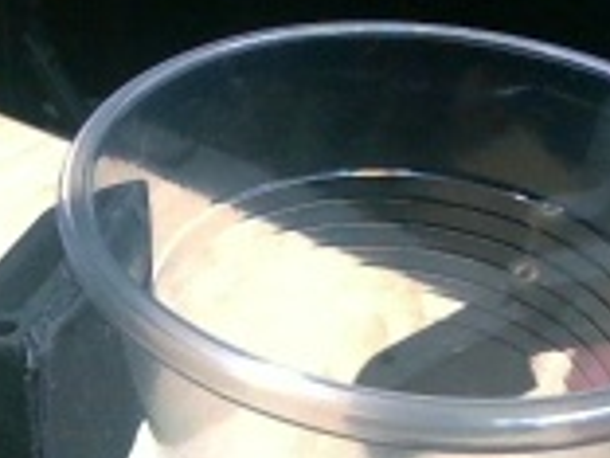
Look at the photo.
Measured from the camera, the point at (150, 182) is 3.8 inches away.
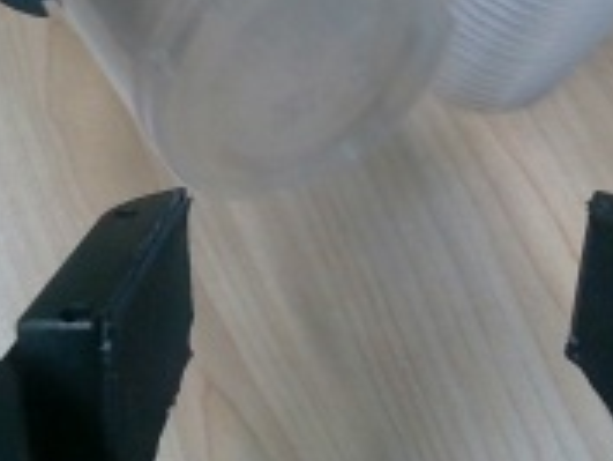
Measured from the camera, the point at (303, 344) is 9.0 inches away.
